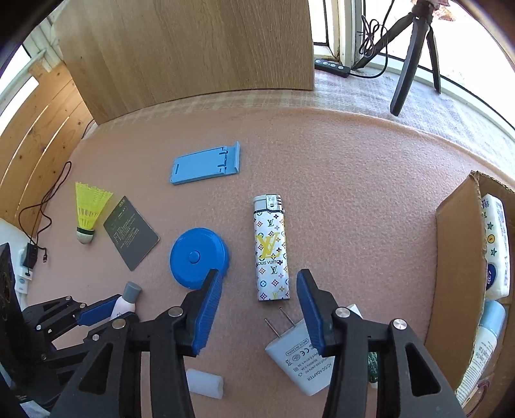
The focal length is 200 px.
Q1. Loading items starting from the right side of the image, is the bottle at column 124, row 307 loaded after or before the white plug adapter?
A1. after

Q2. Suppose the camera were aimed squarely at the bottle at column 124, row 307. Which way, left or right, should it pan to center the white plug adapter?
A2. right

